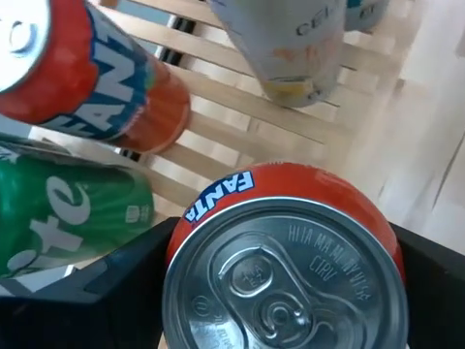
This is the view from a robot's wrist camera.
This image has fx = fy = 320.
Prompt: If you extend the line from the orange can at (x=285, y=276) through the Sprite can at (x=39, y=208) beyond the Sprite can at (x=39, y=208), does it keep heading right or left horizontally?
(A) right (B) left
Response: B

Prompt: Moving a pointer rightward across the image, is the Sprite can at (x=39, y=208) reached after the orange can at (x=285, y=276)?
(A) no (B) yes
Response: A

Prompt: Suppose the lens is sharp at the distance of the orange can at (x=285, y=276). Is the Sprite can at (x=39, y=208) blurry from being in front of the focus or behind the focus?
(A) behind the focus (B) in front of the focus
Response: A

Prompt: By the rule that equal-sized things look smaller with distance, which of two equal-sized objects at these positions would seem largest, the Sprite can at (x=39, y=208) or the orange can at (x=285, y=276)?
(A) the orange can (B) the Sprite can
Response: A

